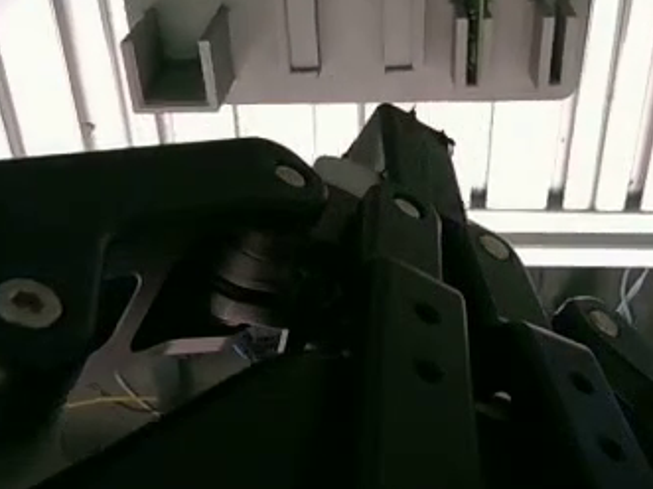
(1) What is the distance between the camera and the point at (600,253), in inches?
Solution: ~16.4 inches
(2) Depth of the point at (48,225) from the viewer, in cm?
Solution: ~8.6 centimeters
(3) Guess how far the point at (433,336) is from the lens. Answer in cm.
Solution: ~9.3 centimeters
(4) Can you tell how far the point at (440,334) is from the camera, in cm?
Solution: ~9.4 centimeters
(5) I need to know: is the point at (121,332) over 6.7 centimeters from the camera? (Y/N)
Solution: Y
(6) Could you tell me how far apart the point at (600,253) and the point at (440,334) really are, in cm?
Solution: ~34.8 centimeters
